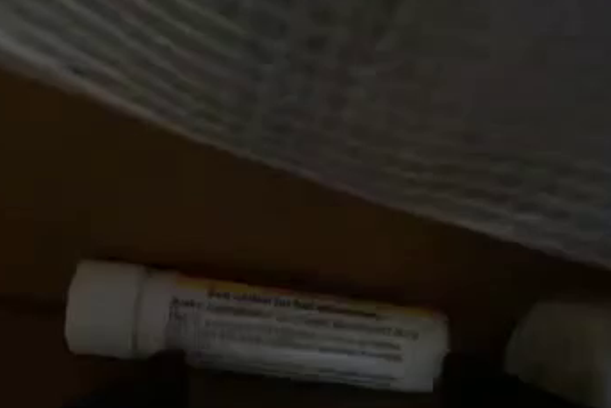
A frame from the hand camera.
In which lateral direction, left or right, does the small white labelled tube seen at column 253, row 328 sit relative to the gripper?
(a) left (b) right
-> a
